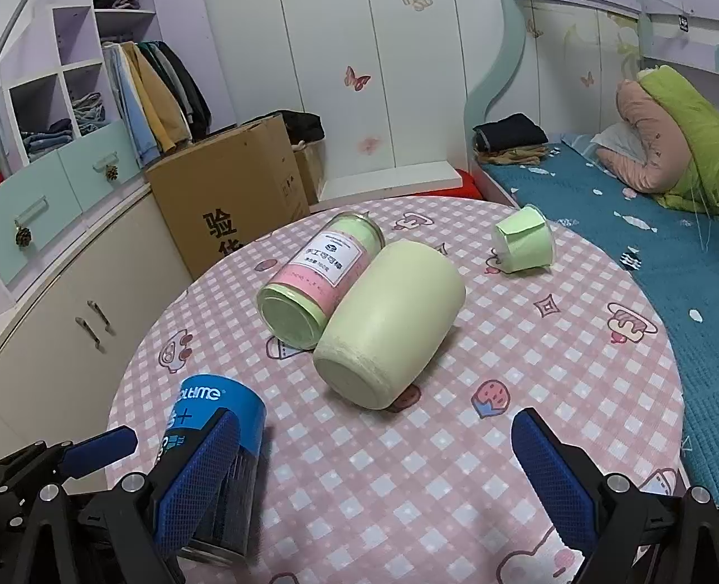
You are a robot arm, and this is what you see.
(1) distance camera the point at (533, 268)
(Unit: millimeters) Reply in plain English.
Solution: About 321mm.
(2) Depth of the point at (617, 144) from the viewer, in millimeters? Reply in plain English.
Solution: About 1088mm from the camera.
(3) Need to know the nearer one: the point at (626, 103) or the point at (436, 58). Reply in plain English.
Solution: The point at (626, 103) is closer to the camera.
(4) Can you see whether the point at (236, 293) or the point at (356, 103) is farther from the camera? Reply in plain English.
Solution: The point at (356, 103) is deeper.
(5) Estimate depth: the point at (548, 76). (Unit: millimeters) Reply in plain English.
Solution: It's roughly 1300mm from the lens.
